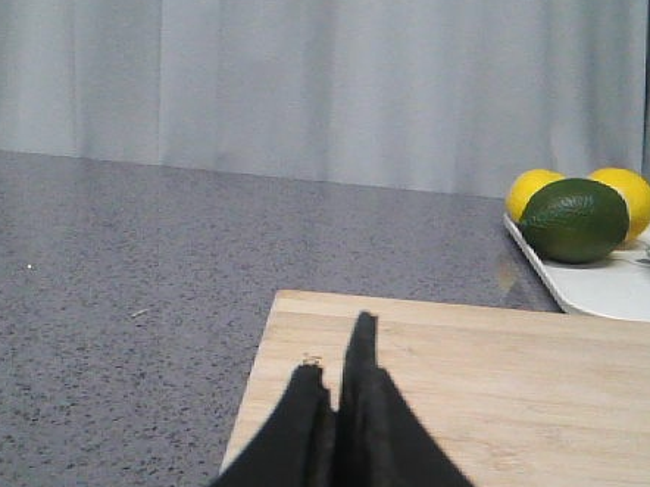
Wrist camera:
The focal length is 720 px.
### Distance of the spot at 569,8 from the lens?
About 72.3 cm.

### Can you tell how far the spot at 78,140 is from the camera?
About 79.8 cm.

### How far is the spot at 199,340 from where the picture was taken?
About 39.3 cm.

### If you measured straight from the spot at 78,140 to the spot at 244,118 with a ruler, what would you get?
About 18.3 cm.

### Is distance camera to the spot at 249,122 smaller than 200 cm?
Yes.

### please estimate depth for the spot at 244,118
About 78.0 cm.

